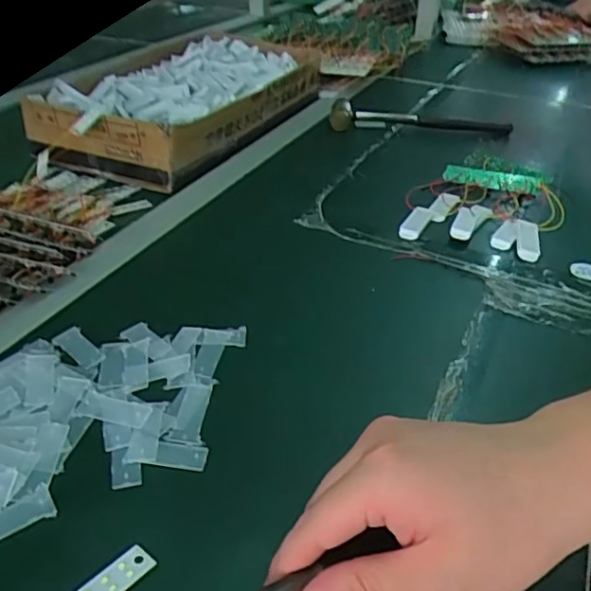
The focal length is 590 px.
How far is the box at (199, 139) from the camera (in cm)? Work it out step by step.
Edge pixels: (52, 162), (320, 60)
Real size across the line of sight ≈ 38.7 cm
Size in pixels = √((320 − 52)² + (162 − 60)²) = 287 px
Depth = focal length × real size ÷ size in pixels = 590 × 38.7 ÷ 287 = 79.6 cm
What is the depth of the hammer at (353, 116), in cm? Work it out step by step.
Edge pixels: (329, 117), (511, 123)
Real size across the line of sight ≈ 25.6 cm
Size in pixels = √((511 − 329)² + (123 − 117)²) = 182 px
Depth = focal length × real size ÷ size in pixels = 590 × 25.6 ÷ 182 = 83.0 cm
